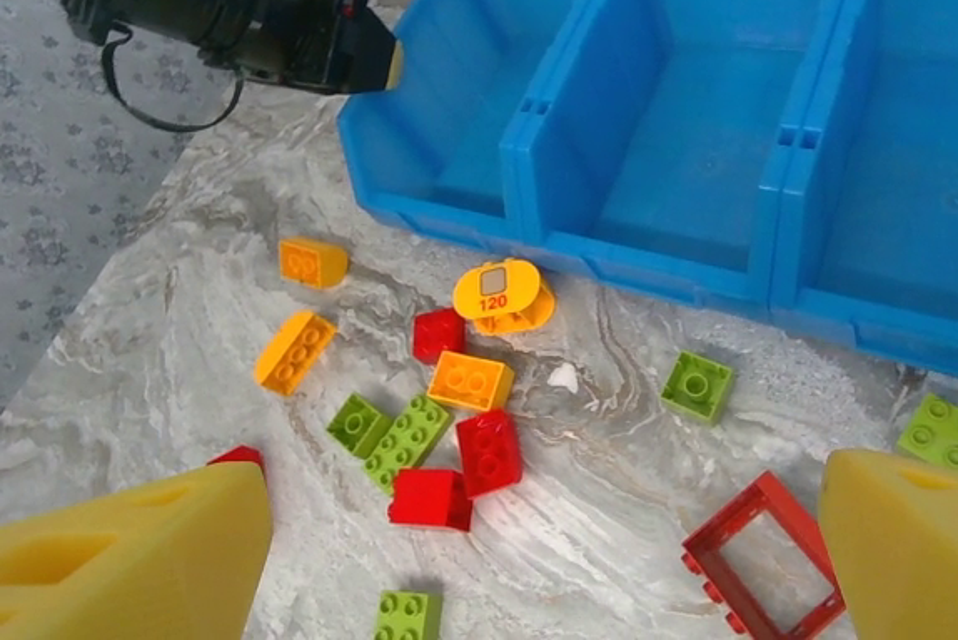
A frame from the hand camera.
Hit the green brick at (696, 385) sideways toward the nearest side edge of the frame. Which way is that, left or right?
1. left
2. right
2
Which way would a fan aimed from the green brick at (696, 385) at the red brick at (488, 450) push the air, left or right as seen by the camera?
1. right
2. left
2
